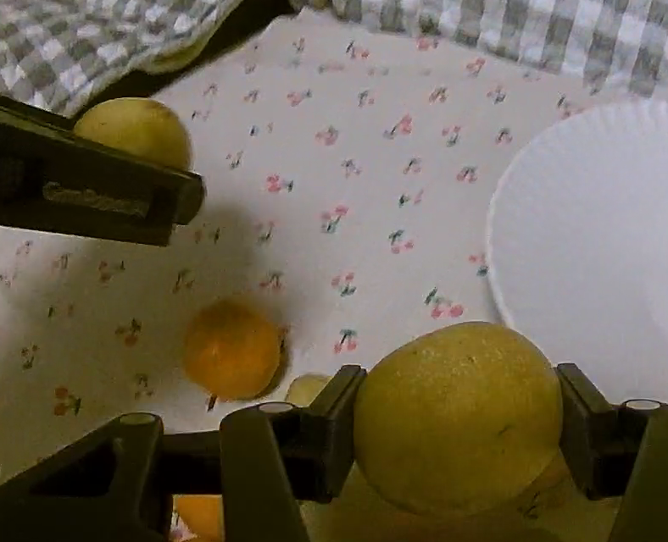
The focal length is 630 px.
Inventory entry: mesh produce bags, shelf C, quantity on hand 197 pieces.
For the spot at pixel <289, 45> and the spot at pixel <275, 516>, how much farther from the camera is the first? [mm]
350
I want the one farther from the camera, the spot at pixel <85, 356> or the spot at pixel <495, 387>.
spot at pixel <85, 356>
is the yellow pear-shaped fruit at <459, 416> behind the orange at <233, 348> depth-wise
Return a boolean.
False
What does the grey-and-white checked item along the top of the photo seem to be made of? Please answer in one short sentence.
It seems to be made of woven fabric.
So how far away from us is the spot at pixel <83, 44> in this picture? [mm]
364
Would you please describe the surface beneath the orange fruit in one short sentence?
It is a pale surface with a small red and green cherry-like print.
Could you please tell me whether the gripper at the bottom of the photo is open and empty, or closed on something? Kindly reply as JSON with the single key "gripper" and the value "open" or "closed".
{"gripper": "closed"}
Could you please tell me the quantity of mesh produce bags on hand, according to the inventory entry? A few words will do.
197 pieces
